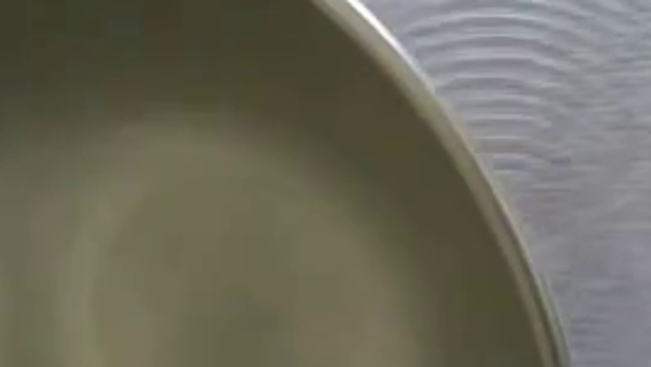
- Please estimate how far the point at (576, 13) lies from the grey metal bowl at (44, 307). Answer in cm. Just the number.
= 15.9
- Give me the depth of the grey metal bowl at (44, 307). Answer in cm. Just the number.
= 14.0
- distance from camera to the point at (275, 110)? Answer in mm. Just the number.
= 122
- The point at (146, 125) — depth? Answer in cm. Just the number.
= 13.0
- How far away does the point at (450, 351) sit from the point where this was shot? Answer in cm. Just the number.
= 11.6
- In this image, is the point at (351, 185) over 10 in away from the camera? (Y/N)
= N
